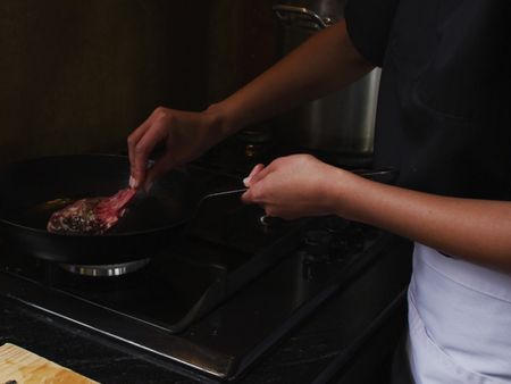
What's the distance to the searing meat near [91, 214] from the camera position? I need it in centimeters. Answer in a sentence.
The camera is separated from the searing meat near [91, 214] by 138.7 cm.
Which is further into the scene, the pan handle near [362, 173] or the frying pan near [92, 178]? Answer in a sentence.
As for the pan handle near [362, 173] and the frying pan near [92, 178], the farther away is the frying pan.
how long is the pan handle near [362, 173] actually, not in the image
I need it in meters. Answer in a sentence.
Measured along its longest side, the pan handle near [362, 173] is about 0.207 m.
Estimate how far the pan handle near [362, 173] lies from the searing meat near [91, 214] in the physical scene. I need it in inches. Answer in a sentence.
distance from the searing meat near [91, 214] to the pan handle near [362, 173] is roughly 12.5 in
